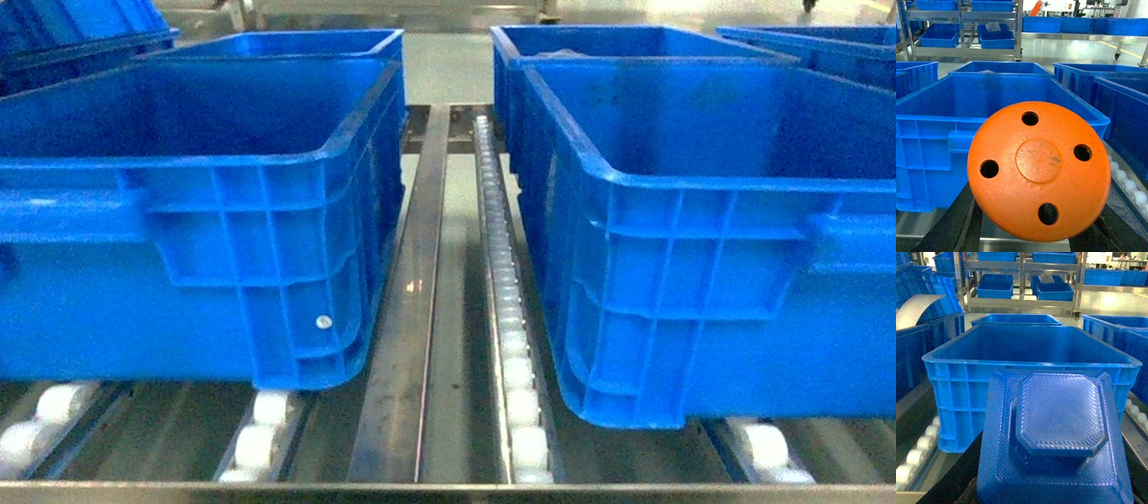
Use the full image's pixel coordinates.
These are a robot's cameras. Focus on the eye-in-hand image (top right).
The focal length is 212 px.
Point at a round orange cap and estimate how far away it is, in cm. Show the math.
Pixel: (1039, 171)
Edge pixels: (1039, 102), (1039, 241)
Span in pixels = 241 - 102 = 139 px
Actual span ≈ 4.4 cm
Depth = focal length · actual span / span in pixels = 212 · 4.4 / 139 = 6.7 cm
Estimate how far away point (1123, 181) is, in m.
0.42
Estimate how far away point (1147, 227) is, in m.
0.34
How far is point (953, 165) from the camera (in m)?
0.29
